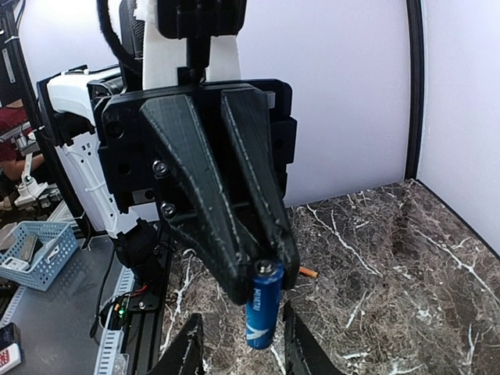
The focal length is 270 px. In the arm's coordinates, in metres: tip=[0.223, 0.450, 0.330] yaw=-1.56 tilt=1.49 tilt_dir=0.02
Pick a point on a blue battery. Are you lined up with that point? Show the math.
Blue battery: at (265, 307)
Going straight down, the gripper lands at: (243, 323)
Gap right in the picture ~ 0.010 m
Gap up in the picture ~ -0.011 m (as if seen from straight overhead; perspective puts the point's pixel above the landing spot)
Picture right, in the arm's axes = (cos(yaw), sin(yaw)) = (cos(-1.56), sin(-1.56)) = (0.011, -1.000)
Picture up, in the arm's axes = (-sin(yaw), cos(yaw)) = (1.000, 0.011)
Move = gap right * picture right + gap up * picture up = 0.010 * (0.011, -1.000) + (-0.011) * (1.000, 0.011) = (-0.011, -0.010) m
Goal = tip + move = (0.223, 0.450) + (-0.011, -0.010) = (0.212, 0.440) m
Distance to move = sqrt((-0.011)**2 + (-0.010)**2) = 0.015 m
Lined up (within 0.02 m)? 0.015 < 0.02, so yes
